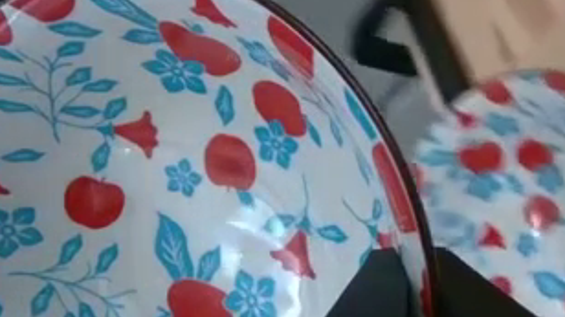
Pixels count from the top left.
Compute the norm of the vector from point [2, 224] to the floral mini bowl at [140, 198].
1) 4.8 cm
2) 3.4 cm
2) 3.4 cm
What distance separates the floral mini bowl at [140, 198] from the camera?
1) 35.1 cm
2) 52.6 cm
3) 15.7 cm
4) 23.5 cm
3) 15.7 cm
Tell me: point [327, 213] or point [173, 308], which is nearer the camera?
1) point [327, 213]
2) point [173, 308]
1) point [327, 213]
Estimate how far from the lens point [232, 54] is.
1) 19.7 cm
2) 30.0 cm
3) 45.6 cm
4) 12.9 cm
4) 12.9 cm
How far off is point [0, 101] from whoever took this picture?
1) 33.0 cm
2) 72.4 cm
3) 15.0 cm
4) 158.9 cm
3) 15.0 cm
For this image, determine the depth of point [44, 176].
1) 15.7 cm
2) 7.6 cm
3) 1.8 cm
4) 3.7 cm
1) 15.7 cm
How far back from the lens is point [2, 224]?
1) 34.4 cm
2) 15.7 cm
2) 15.7 cm
